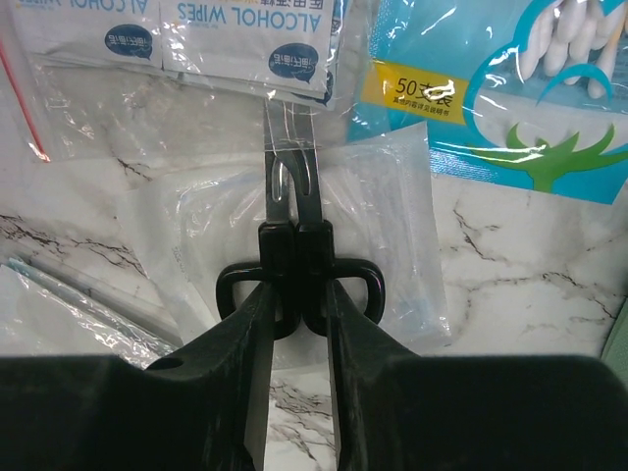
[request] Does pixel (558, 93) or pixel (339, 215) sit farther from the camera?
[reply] That's pixel (339, 215).
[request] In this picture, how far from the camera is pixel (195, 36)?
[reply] Somewhere near 11.0 cm.
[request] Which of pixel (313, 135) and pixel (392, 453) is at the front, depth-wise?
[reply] Pixel (392, 453), it seems.
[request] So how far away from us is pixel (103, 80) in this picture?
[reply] Somewhere near 12.6 cm.
